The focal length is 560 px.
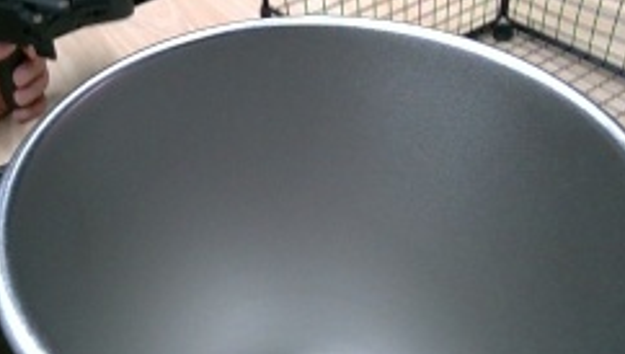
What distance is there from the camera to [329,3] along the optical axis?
512 millimetres

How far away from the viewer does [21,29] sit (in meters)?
0.333

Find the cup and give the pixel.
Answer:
(337, 218)

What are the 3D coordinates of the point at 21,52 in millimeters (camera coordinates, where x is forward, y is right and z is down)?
(391, -218, -93)

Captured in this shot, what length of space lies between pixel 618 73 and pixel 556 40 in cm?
5.0

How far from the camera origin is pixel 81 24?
35.2 cm

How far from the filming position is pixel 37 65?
0.401 meters

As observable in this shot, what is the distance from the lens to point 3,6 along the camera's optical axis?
12.90 inches

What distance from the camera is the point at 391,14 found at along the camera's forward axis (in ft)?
1.601

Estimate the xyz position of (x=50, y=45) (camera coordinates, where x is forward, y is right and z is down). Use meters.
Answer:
(0.344, -0.172, -0.086)

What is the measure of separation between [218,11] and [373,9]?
146mm

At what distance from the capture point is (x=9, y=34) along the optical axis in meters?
0.339

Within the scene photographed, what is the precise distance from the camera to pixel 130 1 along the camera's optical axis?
0.363m
